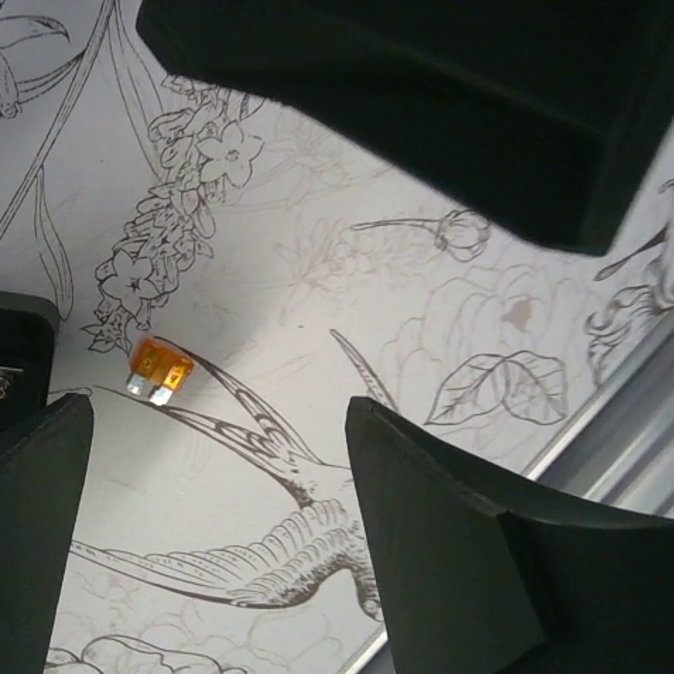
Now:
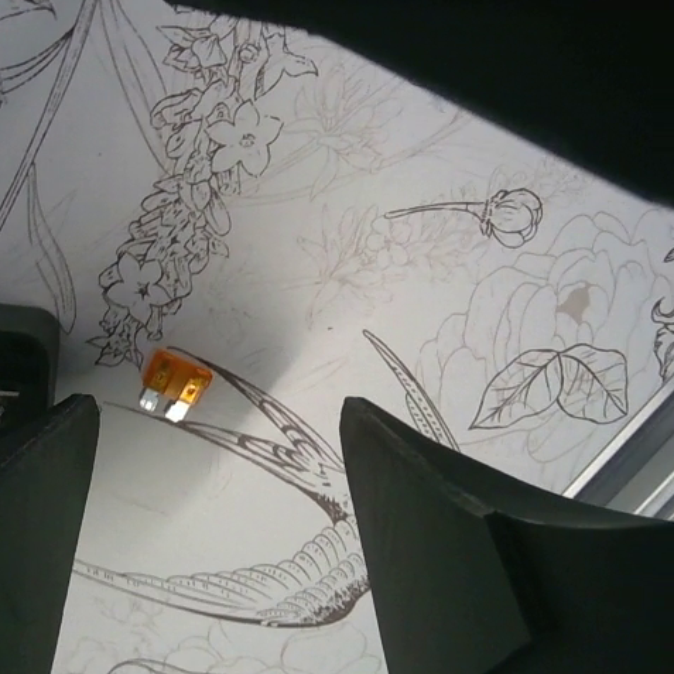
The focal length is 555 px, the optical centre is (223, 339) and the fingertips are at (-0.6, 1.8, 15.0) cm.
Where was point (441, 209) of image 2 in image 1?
[401, 224]
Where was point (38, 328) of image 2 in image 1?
[45, 311]
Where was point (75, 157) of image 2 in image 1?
[80, 162]
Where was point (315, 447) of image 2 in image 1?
[285, 435]
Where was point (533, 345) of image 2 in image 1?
[482, 350]
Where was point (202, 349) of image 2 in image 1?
[185, 339]
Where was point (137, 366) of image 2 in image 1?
[126, 353]
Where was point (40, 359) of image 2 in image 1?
[45, 339]
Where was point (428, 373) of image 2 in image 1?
[388, 371]
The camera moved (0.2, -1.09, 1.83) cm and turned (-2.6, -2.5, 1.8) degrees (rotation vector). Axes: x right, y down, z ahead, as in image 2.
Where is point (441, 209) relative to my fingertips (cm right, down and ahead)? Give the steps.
In image 1: (401, 224)
Lens distortion: small
Without the rotation = (401, 224) rotated by (2.6, 2.5, -1.8) degrees = (426, 189)
Disparity in y = 189 - 209 = -20 px
Pixels from centre = 189 - 339 = -150 px
Depth = (focal length * move down - pixels from centre * move ahead) / disparity = (555 * (-1.09) - (-150) * 1.83) / (-20) = (-604.95 - (-274.5)) / (-20) = -330.45 / (-20) = 16.5 cm
Right of the camera = (x - centre x) * depth / focal length = (441 - 223) * 16.5 / 555 = 6.5 cm
Down from the camera = (y - centre y) * depth / focal length = (209 - 339) * 16.5 / 555 = -3.9 cm
From the fingertips = (right, down, depth) - fingertips = (6.5, -3.9, 16.5) - (-0.6, 1.8, 15.0) = (7.1, -5.7, 1.5) cm
Would closing now pinch that exact spot? no
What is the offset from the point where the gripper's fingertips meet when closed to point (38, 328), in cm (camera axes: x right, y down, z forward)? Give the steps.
In image 1: (45, 311)
Lens distortion: small
Without the rotation = (45, 311) rotated by (2.6, 2.5, -1.8) degrees = (70, 291)
Disparity in y = 291 - 328 = -37 px
Pixels from centre = 291 - 339 = -48 px
Depth = (focal length * move down - pixels from centre * move ahead) / disparity = (555 * (-1.09) - (-48) * 1.83) / (-37) = (-604.95 - (-87.84)) / (-37) = -517.11 / (-37) = 14.0 cm
Right of the camera = (x - centre x) * depth / focal length = (38 - 223) * 14.0 / 555 = -4.7 cm
Down from the camera = (y - centre y) * depth / focal length = (328 - 339) * 14.0 / 555 = -0.3 cm
From the fingertips = (right, down, depth) - fingertips = (-4.7, -0.3, 14.0) - (-0.6, 1.8, 15.0) = (-4.1, -2.1, -1.0) cm
Would closing now pinch that exact spot? no
